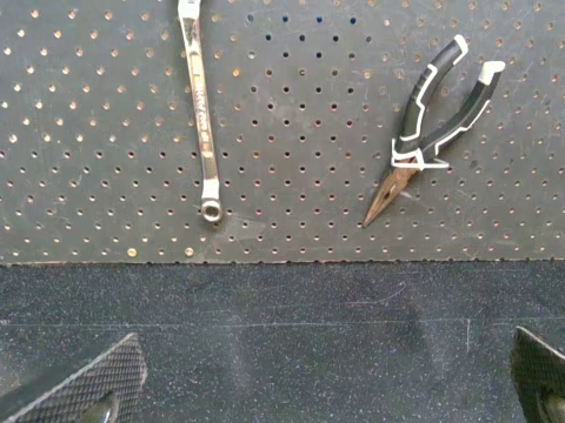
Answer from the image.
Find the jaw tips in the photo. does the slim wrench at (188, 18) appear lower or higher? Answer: In the photo, the slim wrench at (188, 18) appears higher than the jaw tips.
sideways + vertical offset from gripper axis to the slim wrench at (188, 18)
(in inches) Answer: The gripper should go 4.2 inches to the left and 3.1 inches up.
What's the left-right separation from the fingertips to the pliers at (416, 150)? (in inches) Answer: From here, 2.6 inches to the right.
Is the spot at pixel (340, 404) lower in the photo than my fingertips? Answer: Yes.
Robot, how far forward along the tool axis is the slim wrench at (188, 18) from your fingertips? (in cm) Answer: Still 22.4 centimeters.
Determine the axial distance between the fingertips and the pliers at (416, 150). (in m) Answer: Still 0.238 meters.
